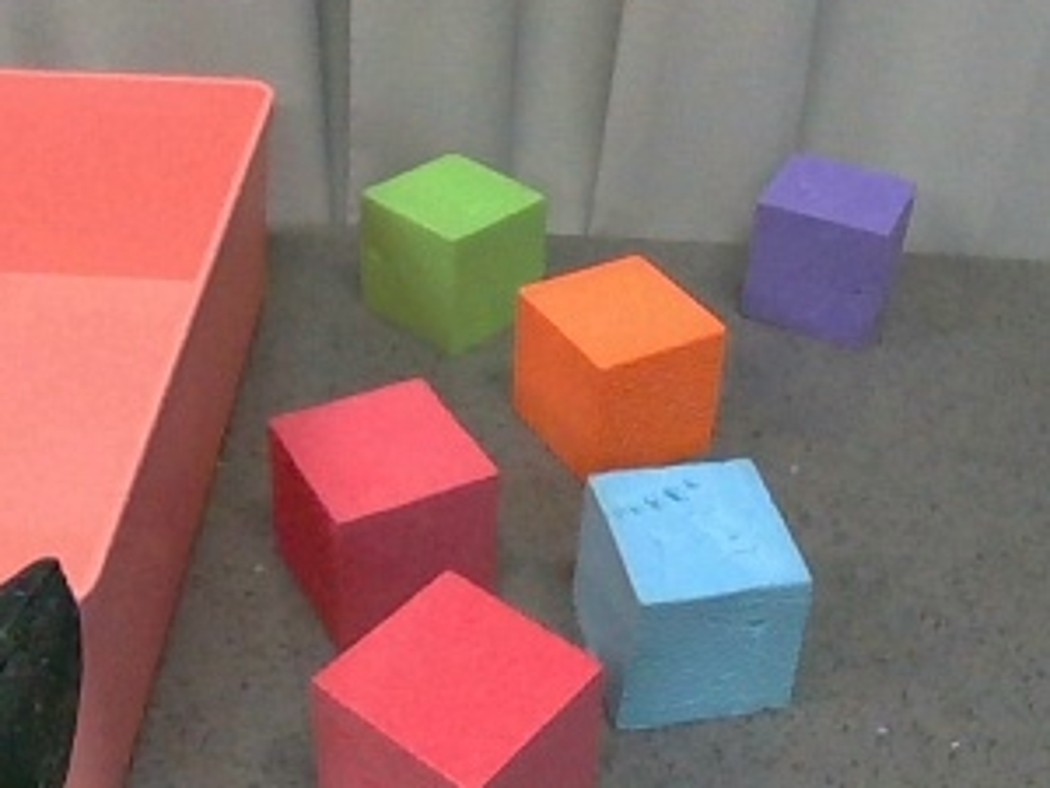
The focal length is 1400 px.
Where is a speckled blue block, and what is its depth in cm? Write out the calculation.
Pixel: (691, 586)
Opposite edges: (681, 468), (705, 715)
Size in pixels = √((705 - 681)² + (715 - 468)²) = 248 px
Actual size ≈ 8.0 cm
Depth = focal length × actual size / size in pixels = 1400 × 8.0 / 248 = 45.2 cm
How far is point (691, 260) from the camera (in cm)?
70.4
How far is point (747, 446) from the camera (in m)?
0.582
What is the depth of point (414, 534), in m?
0.461
